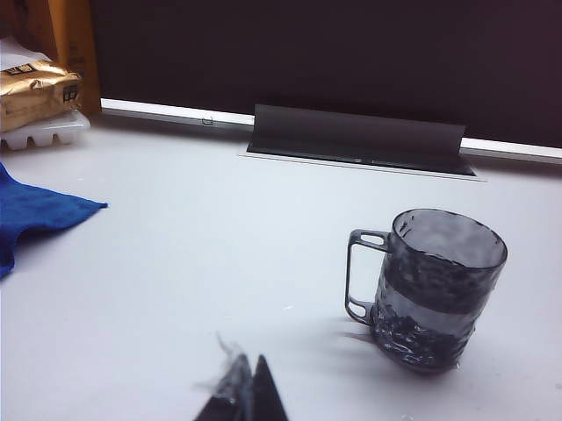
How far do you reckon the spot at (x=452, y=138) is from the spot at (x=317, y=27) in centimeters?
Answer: about 29.8 cm
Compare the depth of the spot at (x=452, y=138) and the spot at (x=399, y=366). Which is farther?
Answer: the spot at (x=452, y=138)
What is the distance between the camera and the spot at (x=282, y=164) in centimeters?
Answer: about 60.8 cm
